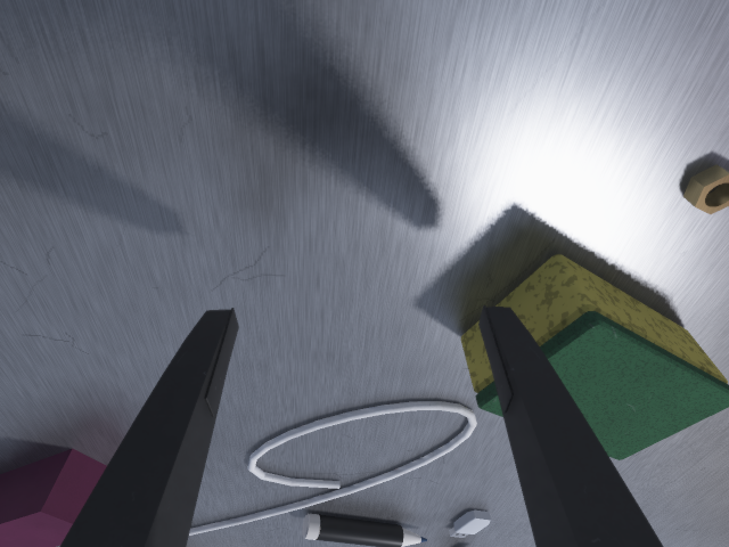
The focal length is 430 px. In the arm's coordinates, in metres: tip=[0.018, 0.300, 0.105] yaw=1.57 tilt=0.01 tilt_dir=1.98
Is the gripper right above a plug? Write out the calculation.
Plug: pixel (469, 523)
Spot straight below the gripper: (357, 260)
Offset right in the picture ≈ 0.078 m
Offset up in the picture ≈ -0.236 m
Picture right, in the arm's axes = (cos(yaw), sin(yaw)) = (cos(1.57), sin(1.57)) = (0.001, 1.000)
Picture up, in the arm's axes = (-sin(yaw), cos(yaw)) = (-1.000, 0.001)
Move = offset right × picture right + offset up × picture up = 0.078 × (0.001, 1.000) + (-0.236) × (-1.000, 0.001) = (0.236, 0.078) m
Target = tip + move = (0.018, 0.300) + (0.236, 0.078) = (0.254, 0.378) m
Distance to move = √(0.236² + 0.078²) = 0.249 m
Lined up (within 0.02 m)? 0.249 ≥ 0.02, so no
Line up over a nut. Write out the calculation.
Nut: pixel (705, 184)
Spot straight below the gripper: (357, 260)
Offset right in the picture ≈ 0.109 m
Offset up in the picture ≈ 0.033 m
Picture right, in the arm's axes = (cos(yaw), sin(yaw)) = (cos(1.57), sin(1.57)) = (0.001, 1.000)
Picture up, in the arm's axes = (-sin(yaw), cos(yaw)) = (-1.000, 0.001)
Move = offset right × picture right + offset up × picture up = 0.109 × (0.001, 1.000) + 0.033 × (-1.000, 0.001) = (-0.033, 0.109) m
Target = tip + move = (0.018, 0.300) + (-0.033, 0.109) = (-0.015, 0.409) m
Distance to move = √((-0.033)² + 0.109²) = 0.114 m
Lined up before moving (within 0.02 m)? 0.114 ≥ 0.02, so no
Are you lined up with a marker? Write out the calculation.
Marker: pixel (357, 531)
Spot straight below the gripper: (357, 260)
Offset right in the picture ≈ -0.003 m
Offset up in the picture ≈ -0.236 m
Picture right, in the arm's axes = (cos(yaw), sin(yaw)) = (cos(1.57), sin(1.57)) = (0.001, 1.000)
Picture up, in the arm's axes = (-sin(yaw), cos(yaw)) = (-1.000, 0.001)
Move = offset right × picture right + offset up × picture up = -0.003 × (0.001, 1.000) + (-0.236) × (-1.000, 0.001) = (0.236, -0.003) m
Target = tip + move = (0.018, 0.300) + (0.236, -0.003) = (0.254, 0.297) m
Distance to move = √(0.236² + (-0.003)²) = 0.236 m
Lined up (within 0.02 m)? 0.236 ≥ 0.02, so no
